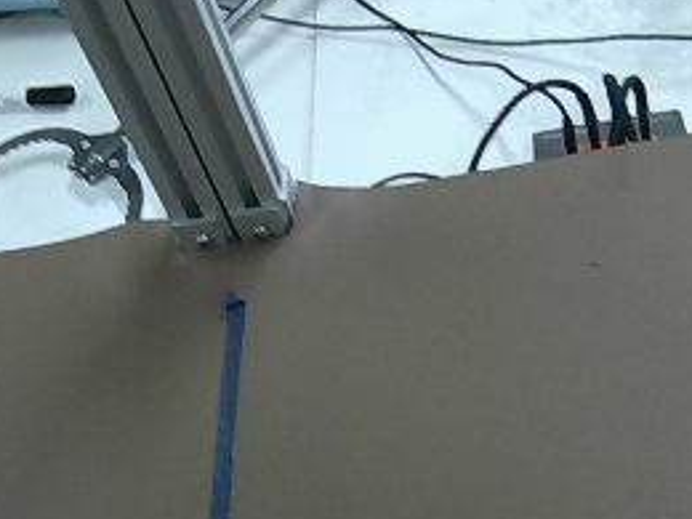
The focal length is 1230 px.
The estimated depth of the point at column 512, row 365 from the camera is 58.2 cm.
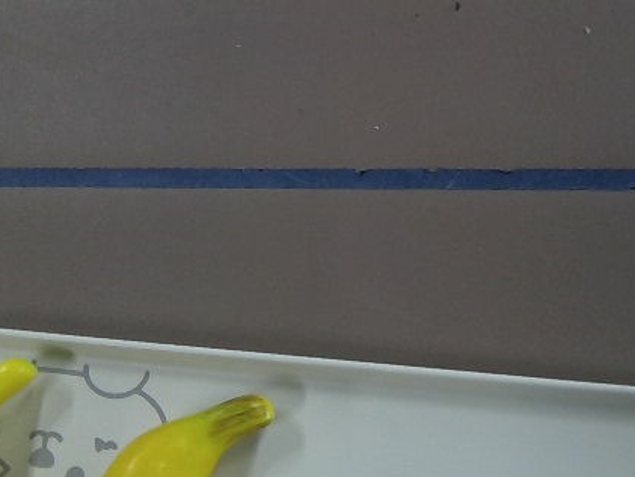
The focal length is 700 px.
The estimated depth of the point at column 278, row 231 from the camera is 32.0 cm.
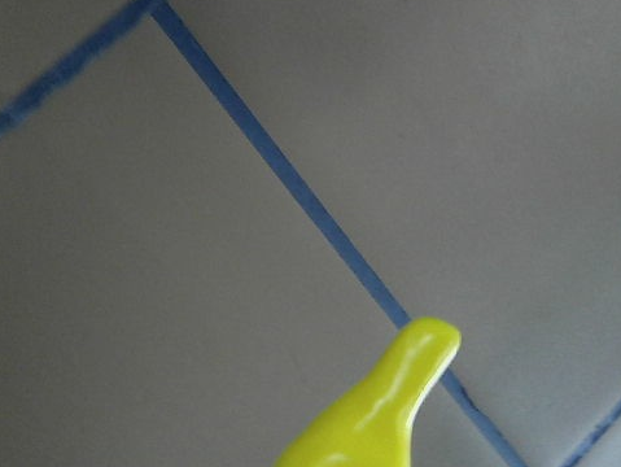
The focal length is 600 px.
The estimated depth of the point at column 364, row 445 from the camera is 16.3 cm.
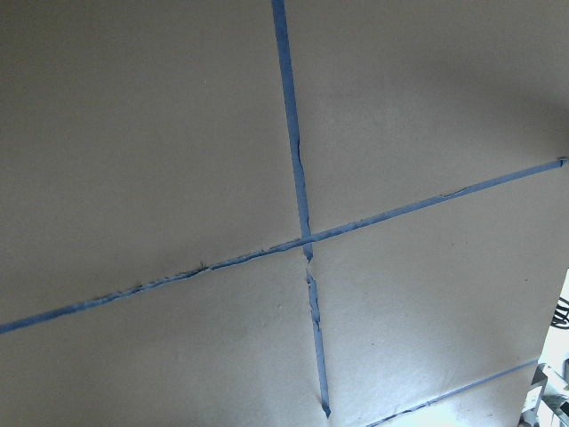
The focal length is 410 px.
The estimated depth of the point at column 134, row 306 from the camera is 40.7 cm.
